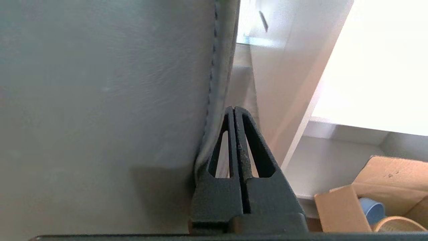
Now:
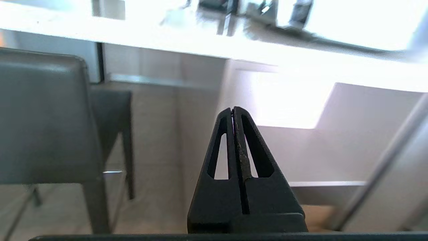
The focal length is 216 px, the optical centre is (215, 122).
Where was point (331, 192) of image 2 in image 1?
out of view
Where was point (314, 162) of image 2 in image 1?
out of view
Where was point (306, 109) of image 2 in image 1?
out of view
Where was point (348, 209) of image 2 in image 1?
out of view
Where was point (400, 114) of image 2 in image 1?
out of view
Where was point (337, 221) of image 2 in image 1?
out of view
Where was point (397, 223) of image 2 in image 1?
out of view
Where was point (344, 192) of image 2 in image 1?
out of view
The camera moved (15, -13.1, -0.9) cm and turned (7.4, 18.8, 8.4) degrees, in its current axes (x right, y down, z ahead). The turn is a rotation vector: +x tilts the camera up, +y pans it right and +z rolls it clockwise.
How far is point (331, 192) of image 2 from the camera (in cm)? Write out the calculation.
In image 1: out of view, so can't triangulate
Estimated depth ≈ 82.5 cm
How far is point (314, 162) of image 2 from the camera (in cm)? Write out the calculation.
In image 1: out of view, so can't triangulate
Estimated depth ≈ 74.7 cm
